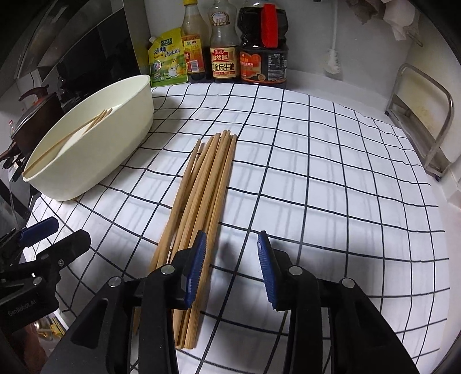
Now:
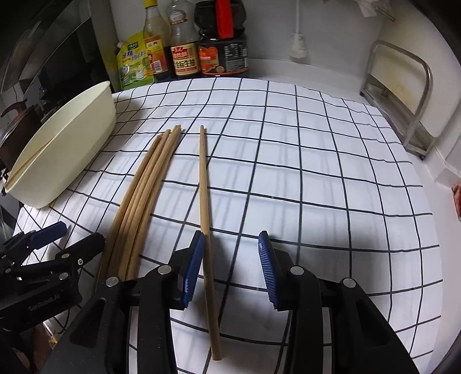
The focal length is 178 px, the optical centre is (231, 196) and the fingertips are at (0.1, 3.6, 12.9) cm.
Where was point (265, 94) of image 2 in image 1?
[308, 108]
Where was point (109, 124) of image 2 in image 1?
[149, 120]
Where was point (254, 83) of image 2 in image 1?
[296, 96]
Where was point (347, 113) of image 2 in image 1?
[377, 133]
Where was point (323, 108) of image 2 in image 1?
[358, 127]
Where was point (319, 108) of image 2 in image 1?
[355, 128]
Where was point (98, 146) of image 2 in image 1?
[137, 141]
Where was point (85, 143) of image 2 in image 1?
[125, 137]
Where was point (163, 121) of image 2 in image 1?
[208, 123]
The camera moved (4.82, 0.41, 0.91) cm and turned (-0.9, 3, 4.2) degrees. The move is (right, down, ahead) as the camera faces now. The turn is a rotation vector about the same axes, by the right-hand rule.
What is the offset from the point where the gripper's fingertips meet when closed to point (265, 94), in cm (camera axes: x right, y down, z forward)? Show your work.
Match in image 1: (308, 108)
Lens distortion: too large to triangulate
Depth by eye ≈ 24.6 cm
Right of the camera ≈ 5.5 cm
Down from the camera ≈ -16.4 cm
Offset = (right, down, depth) − fingertips = (5.5, -16.4, 24.6) − (0.1, 3.6, 12.9) = (5.4, -20.0, 11.7) cm
Would closing now pinch that exact spot? no
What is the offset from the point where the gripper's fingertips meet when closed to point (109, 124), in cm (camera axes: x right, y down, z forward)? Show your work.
Match in image 1: (149, 120)
Lens distortion: too large to triangulate
Depth by eye ≈ 21.8 cm
Right of the camera ≈ -19.6 cm
Down from the camera ≈ -11.6 cm
Offset = (right, down, depth) − fingertips = (-19.6, -11.6, 21.8) − (0.1, 3.6, 12.9) = (-19.7, -15.2, 8.9) cm
Would closing now pinch that exact spot? no
